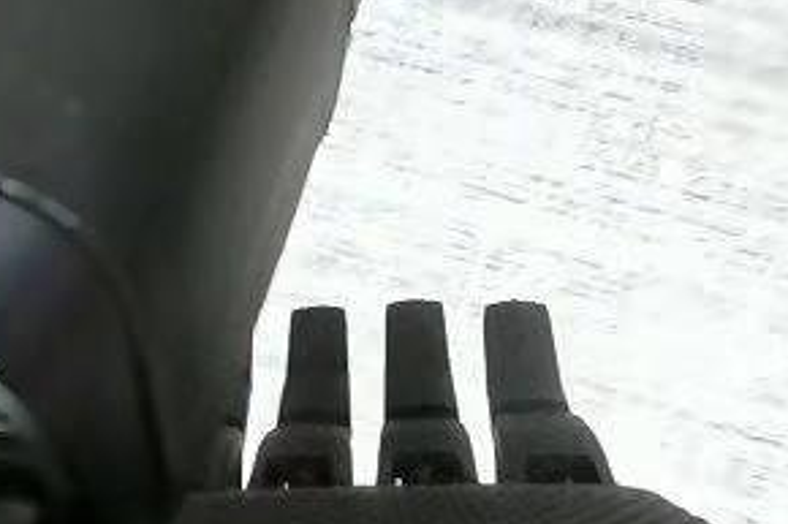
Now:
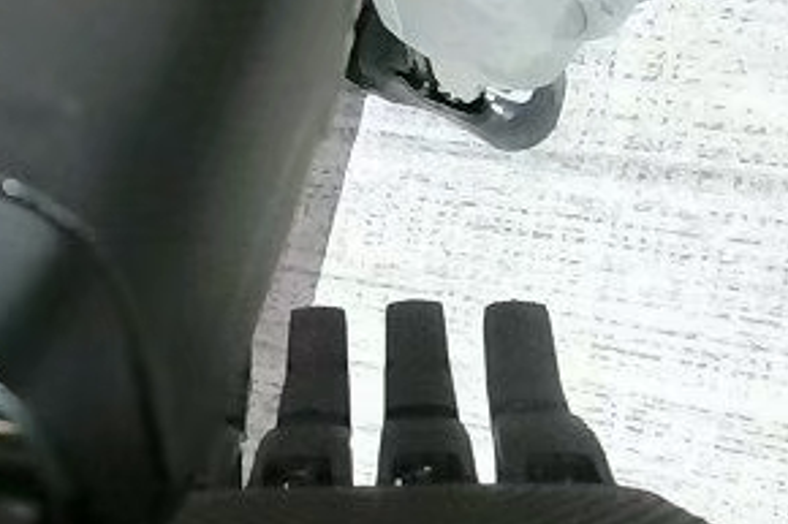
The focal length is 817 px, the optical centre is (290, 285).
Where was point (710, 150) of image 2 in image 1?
[601, 4]
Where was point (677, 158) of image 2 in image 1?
[570, 9]
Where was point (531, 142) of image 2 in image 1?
out of view
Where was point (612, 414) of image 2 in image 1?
[474, 253]
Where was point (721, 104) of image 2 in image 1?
out of view
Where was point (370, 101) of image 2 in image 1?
out of view
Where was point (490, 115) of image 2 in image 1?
out of view
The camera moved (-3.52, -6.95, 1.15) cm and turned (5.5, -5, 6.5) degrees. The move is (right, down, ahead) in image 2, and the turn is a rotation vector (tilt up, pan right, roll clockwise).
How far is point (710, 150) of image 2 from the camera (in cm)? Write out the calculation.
Match in image 1: (601, 4)
Lens distortion: small
Corrected for the turn = (601, 4) rotated by (-5.5, 5, -6.5) degrees = (644, 44)
Disparity in y = 44 - 150 = -106 px
Pixels from centre = 44 - 285 = -241 px
Depth = (focal length × move down - pixels from centre × move ahead) / disparity = (817 × (-6.95) - (-241) × 1.15) / (-106) = (-5678.15 - (-277.15)) / (-106) = -5401 / (-106) = 51.0 cm
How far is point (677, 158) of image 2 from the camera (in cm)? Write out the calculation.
Match in image 1: (570, 9)
Lens distortion: small
Corrected for the turn = (570, 9) rotated by (-5.5, 5, -6.5) degrees = (613, 53)
Disparity in y = 53 - 158 = -105 px
Pixels from centre = 53 - 285 = -232 px
Depth = (focal length × move down - pixels from centre × move ahead) / disparity = (817 × (-6.95) - (-232) × 1.15) / (-105) = (-5678.15 - (-266.8)) / (-105) = -5411.35 / (-105) = 51.5 cm
